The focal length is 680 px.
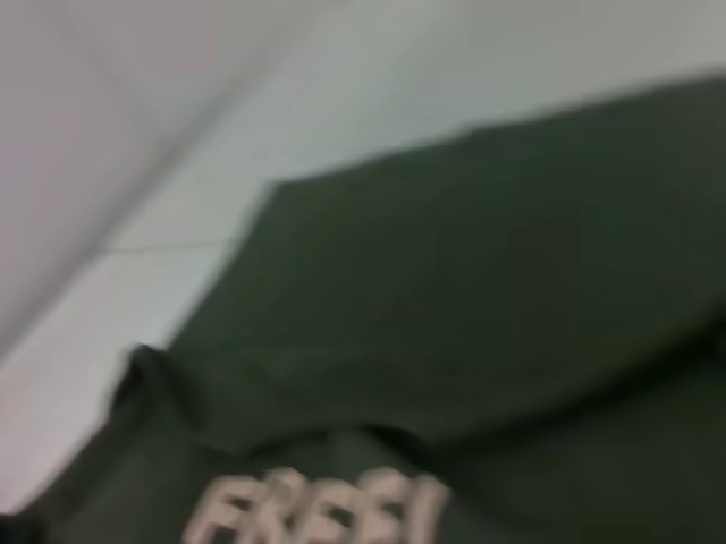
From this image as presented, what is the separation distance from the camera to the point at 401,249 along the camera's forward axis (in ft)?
1.791

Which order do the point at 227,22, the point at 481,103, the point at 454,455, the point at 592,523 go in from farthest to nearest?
the point at 227,22
the point at 481,103
the point at 454,455
the point at 592,523

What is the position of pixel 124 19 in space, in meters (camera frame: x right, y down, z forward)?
(-0.333, -0.344, 0.939)

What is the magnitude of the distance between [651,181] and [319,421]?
264 millimetres

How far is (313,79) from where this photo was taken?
40.49 inches

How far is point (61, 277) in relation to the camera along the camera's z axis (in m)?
0.899

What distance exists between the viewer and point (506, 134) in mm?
597

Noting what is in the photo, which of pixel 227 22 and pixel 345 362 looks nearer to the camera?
pixel 345 362

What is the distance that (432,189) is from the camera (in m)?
0.592

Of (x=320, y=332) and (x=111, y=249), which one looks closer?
(x=320, y=332)

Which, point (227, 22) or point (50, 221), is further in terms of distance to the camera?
point (227, 22)

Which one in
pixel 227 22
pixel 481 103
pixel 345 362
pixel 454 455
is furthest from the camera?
pixel 227 22

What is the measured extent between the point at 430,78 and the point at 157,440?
49.8 centimetres

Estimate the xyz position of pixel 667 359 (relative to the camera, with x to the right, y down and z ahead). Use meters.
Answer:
(0.146, 0.042, 0.340)

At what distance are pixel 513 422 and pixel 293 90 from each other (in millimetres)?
790

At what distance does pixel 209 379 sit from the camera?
543mm

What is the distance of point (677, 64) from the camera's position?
0.538 m

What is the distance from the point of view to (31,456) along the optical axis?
61.6 cm

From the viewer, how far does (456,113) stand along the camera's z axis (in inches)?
26.78

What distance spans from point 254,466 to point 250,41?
0.821 meters

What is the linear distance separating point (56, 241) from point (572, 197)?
684 millimetres

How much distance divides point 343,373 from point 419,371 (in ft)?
0.202

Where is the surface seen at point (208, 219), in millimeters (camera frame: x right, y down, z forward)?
(-194, -65, 824)
